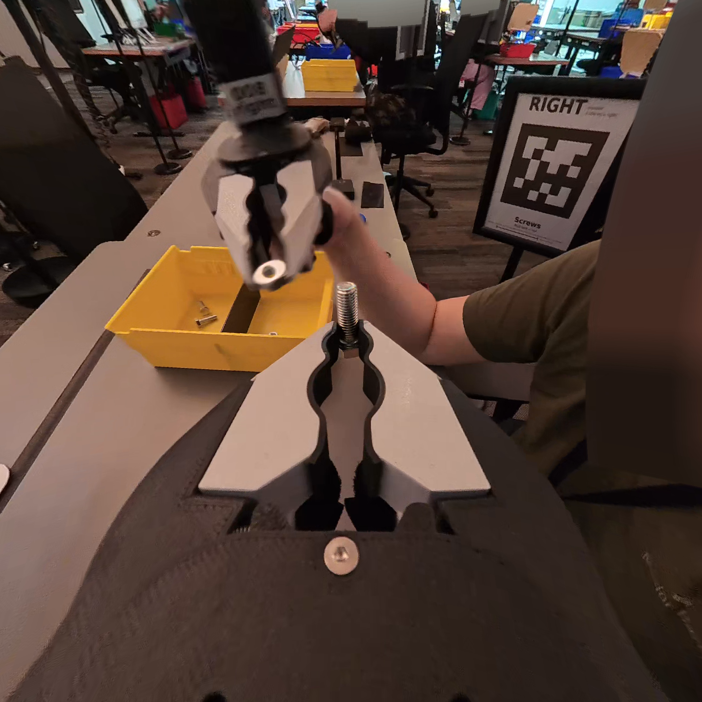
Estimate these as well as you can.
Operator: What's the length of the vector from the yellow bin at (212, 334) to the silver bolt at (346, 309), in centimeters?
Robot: 32.6 centimeters.
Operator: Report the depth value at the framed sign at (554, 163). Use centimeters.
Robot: 58.2 centimeters.
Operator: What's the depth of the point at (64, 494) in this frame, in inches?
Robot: 14.1 inches.
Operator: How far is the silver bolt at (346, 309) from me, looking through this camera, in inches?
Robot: 5.1 inches.
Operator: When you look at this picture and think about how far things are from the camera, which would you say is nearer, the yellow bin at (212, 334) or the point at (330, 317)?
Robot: The yellow bin at (212, 334).
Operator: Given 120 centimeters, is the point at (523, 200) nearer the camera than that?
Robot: Yes.
